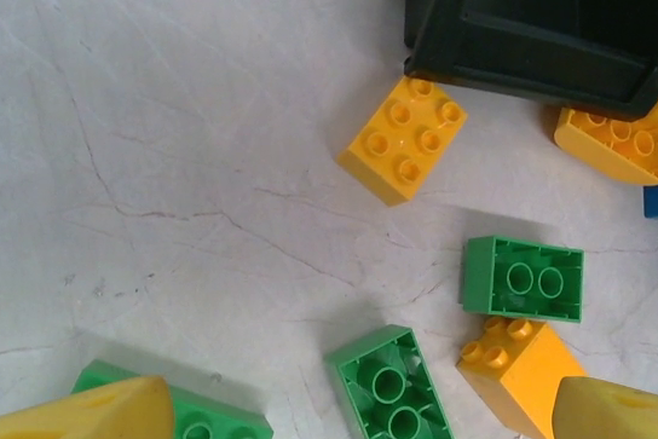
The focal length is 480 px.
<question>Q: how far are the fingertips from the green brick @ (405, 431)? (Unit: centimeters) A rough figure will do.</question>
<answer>I'd put it at 9 cm.</answer>
